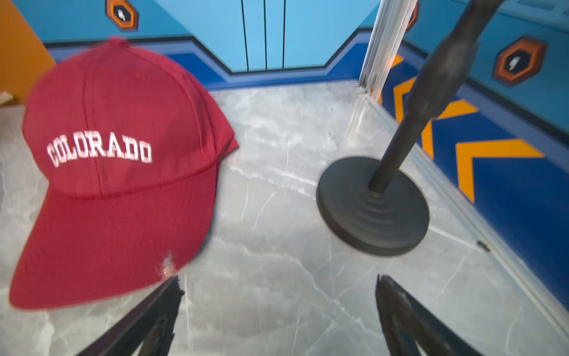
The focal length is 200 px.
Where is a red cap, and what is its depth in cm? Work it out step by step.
Location: (129, 134)
Edges: (117, 294), (137, 48)
Span in the image = sqrt((137 - 117)^2 + (294 - 48)^2) = 247 px
Physical span ≈ 21.0 cm
Depth = focal length * physical span / span in the image = 200 * 21.0 / 247 = 17.0 cm
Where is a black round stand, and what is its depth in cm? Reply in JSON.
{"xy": [382, 223], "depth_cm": 19.1}
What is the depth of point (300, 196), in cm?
23.0
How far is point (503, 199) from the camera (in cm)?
24.7
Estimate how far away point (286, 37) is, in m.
0.380
